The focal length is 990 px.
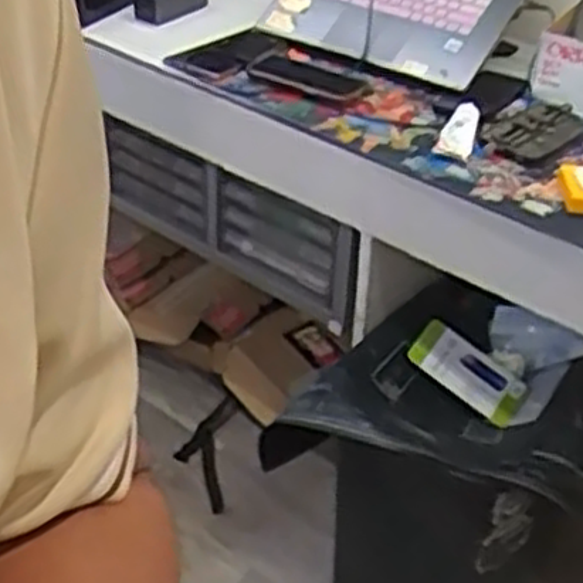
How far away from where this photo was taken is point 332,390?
1214 millimetres

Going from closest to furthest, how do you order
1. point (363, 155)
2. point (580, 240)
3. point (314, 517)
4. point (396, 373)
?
point (580, 240) < point (363, 155) < point (396, 373) < point (314, 517)

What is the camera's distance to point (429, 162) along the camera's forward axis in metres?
1.110

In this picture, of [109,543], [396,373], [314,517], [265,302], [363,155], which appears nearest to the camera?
[109,543]

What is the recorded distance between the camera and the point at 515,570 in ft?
5.123

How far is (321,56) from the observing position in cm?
129.3

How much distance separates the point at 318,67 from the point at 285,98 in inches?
3.32

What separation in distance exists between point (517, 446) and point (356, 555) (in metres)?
0.487

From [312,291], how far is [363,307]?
22.7 centimetres

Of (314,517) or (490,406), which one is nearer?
(490,406)

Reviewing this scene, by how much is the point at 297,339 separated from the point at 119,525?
1.511 meters

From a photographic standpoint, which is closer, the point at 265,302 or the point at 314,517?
the point at 314,517

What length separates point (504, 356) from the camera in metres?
1.347

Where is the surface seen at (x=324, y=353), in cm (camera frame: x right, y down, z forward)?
(6.1, 11.7, 186.8)

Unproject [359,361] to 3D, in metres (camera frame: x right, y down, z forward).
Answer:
(0.089, 0.090, 1.294)

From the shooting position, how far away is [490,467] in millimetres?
1168

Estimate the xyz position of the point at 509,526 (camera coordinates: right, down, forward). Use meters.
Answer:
(0.266, 0.286, 1.222)

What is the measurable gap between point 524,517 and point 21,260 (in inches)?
42.80

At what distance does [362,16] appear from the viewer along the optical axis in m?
1.293

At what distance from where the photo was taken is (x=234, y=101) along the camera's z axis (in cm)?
127.1

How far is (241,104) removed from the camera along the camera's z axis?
1.265m

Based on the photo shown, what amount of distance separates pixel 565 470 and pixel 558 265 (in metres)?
0.266

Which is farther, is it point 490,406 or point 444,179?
point 490,406
